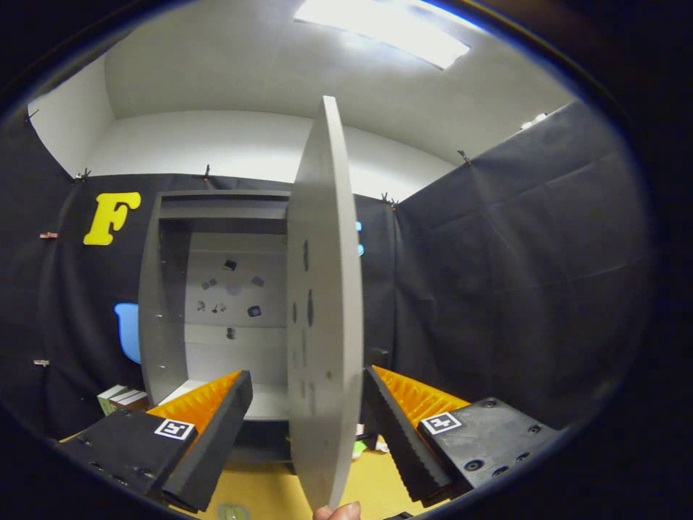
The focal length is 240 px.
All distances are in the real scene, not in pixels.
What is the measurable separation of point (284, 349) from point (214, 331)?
0.24m

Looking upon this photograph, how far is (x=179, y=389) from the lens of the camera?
444mm

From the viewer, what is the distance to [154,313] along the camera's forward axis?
39.6cm

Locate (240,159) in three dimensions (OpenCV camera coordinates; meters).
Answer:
(-0.560, -0.651, 1.112)

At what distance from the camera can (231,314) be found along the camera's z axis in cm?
67.5

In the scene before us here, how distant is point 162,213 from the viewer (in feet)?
1.41

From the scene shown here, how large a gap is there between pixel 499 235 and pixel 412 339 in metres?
0.77

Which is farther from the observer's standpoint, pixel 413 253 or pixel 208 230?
pixel 413 253

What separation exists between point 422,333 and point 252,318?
86.8 centimetres

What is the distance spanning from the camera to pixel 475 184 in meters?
0.85

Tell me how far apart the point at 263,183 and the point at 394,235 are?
0.83 metres

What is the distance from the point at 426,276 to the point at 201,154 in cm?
143.1

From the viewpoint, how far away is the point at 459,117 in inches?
58.18

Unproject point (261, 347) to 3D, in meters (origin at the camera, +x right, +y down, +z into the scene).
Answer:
(-0.263, 0.323, 0.672)

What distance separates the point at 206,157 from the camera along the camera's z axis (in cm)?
102.0

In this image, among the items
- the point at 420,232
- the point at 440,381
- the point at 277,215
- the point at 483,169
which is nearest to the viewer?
the point at 277,215

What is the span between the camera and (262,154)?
3.900ft

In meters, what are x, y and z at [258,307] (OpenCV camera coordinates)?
(-0.282, 0.177, 0.715)

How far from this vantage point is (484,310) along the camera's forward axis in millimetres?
814

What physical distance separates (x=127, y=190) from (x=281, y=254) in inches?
33.07

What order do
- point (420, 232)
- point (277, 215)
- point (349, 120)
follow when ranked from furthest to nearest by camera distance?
1. point (349, 120)
2. point (420, 232)
3. point (277, 215)

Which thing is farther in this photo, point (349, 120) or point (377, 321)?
point (349, 120)
